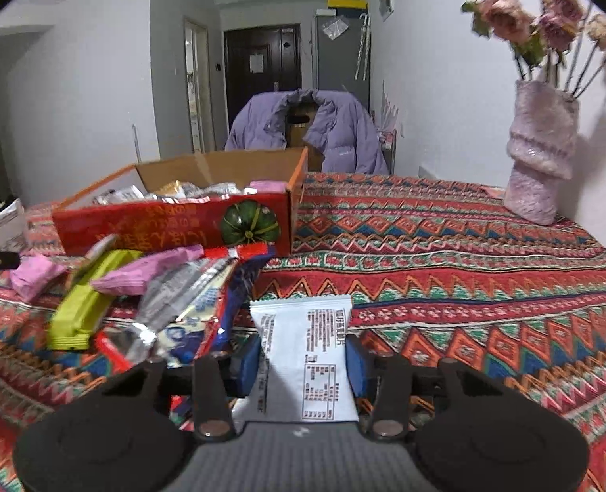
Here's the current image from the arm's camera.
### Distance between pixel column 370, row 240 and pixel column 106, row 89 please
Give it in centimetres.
I'd say 308.6 centimetres.

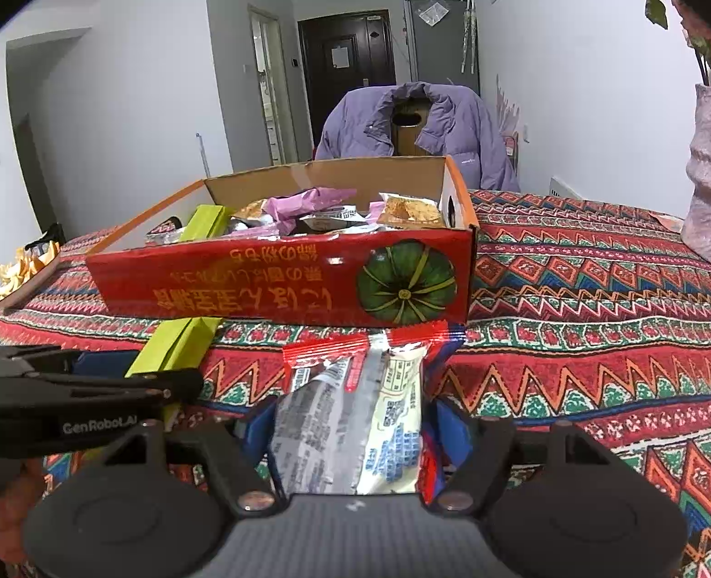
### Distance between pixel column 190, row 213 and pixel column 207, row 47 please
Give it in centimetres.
I'd say 253.3 centimetres.

